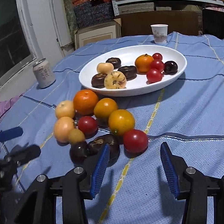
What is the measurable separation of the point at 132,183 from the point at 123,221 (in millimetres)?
47

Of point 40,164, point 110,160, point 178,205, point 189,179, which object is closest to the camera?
point 189,179

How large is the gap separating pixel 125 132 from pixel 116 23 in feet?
4.69

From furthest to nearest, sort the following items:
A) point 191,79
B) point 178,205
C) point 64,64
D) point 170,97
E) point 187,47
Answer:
point 64,64
point 187,47
point 191,79
point 170,97
point 178,205

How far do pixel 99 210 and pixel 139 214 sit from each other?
44 mm

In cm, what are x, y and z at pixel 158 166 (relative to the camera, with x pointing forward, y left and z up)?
(13.7, -5.3, -6.4)

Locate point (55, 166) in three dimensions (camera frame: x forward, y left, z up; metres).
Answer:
(0.175, 0.089, -0.080)

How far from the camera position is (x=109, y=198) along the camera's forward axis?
0.407 feet

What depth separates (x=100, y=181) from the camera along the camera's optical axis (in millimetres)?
82

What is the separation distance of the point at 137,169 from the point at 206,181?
0.10 meters

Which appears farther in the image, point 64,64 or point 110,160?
point 64,64

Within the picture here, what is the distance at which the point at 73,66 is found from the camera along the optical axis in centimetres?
47.3

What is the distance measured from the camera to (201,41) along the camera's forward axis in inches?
16.50

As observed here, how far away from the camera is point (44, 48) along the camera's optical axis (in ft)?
4.11

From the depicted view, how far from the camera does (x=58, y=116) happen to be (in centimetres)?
22.7

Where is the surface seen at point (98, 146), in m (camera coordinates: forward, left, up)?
(0.155, 0.017, -0.041)

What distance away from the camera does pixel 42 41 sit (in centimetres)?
119.4

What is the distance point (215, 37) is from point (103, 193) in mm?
790

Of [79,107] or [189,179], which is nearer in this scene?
[189,179]

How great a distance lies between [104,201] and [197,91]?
0.778 feet

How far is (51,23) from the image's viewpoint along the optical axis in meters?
1.19

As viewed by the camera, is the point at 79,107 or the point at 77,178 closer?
the point at 77,178

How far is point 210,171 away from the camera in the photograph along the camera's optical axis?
0.351 ft
